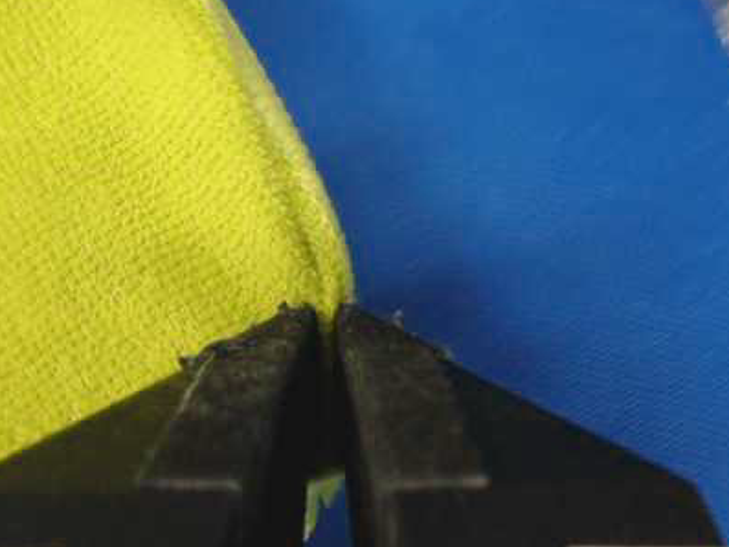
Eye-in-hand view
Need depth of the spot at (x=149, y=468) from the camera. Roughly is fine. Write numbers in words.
Four inches

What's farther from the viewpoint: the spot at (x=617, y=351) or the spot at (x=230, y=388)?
The spot at (x=617, y=351)

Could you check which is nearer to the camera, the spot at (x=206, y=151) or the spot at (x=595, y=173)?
The spot at (x=206, y=151)

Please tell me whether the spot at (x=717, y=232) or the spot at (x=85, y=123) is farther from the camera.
The spot at (x=717, y=232)

